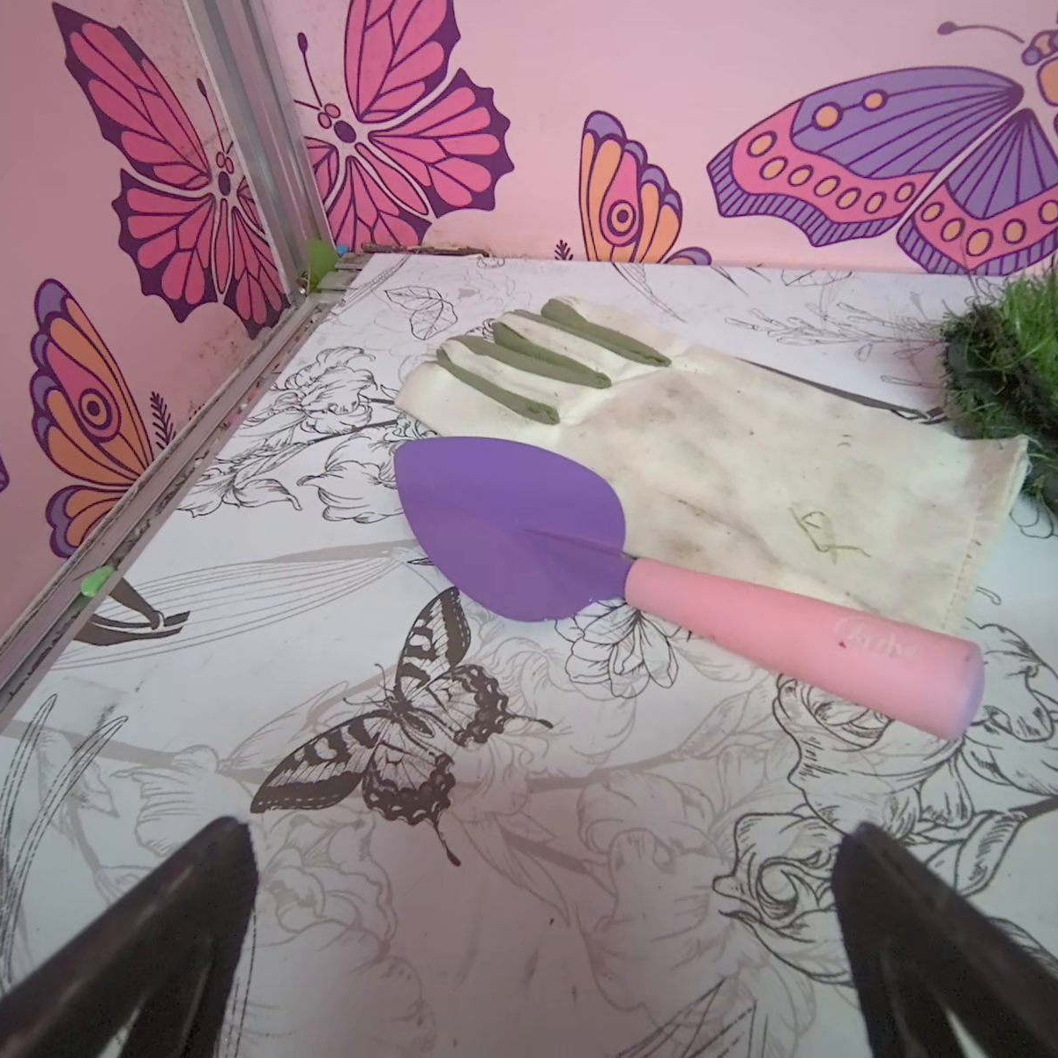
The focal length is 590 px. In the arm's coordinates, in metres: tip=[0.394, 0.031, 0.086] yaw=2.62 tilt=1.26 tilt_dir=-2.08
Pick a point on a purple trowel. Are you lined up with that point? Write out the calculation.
Purple trowel: at (518, 523)
Spot straight below the gripper: (563, 963)
Error right in the picture ≈ -0.013 m
Error up in the picture ≈ 0.130 m
Picture right, in the arm's axes = (cos(yaw), sin(yaw)) = (cos(2.62), sin(2.62)) = (-0.867, 0.498)
Picture up, in the arm's axes = (-sin(yaw), cos(yaw)) = (-0.498, -0.867)
Move = error right × picture right + error up × picture up = -0.013 × (-0.867, 0.498) + 0.130 × (-0.498, -0.867) = (-0.053, -0.119) m
New position = tip + move = (0.394, 0.031) + (-0.053, -0.119) = (0.341, -0.088) m
Distance to move = √((-0.053)² + (-0.119)²) = 0.130 m
Lined up (within 0.02 m)? 0.130 ≥ 0.02, so no
